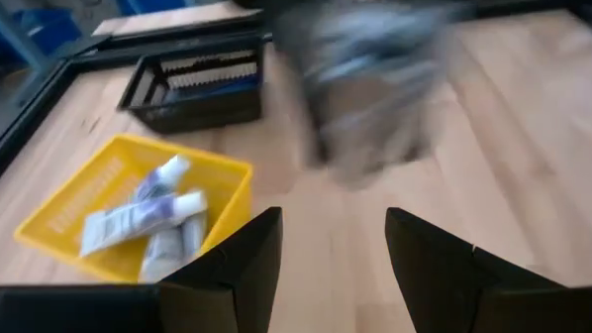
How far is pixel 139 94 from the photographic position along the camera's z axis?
370 mm

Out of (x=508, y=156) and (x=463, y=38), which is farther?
(x=463, y=38)

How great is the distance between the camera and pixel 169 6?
2443 millimetres

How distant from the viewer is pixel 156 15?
597 mm

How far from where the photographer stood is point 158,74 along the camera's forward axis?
1.352 feet

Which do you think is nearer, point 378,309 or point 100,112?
point 378,309

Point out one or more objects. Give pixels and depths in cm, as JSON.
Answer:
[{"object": "yellow bin", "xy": [56, 220], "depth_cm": 26.1}]

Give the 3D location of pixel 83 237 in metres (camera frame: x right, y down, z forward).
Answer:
(-0.166, 0.055, 0.253)

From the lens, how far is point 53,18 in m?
2.536

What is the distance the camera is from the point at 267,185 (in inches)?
12.05

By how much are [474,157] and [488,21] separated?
0.861ft

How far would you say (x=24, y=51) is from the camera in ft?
7.338

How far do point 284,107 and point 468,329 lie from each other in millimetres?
337

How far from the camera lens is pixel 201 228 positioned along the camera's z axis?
0.255m

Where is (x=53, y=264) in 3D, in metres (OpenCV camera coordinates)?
(-0.213, 0.086, 0.286)

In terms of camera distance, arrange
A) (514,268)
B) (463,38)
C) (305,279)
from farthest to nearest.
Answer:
(463,38)
(305,279)
(514,268)

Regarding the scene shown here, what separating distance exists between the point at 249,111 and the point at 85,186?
168 mm

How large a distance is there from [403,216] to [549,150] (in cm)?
27.8
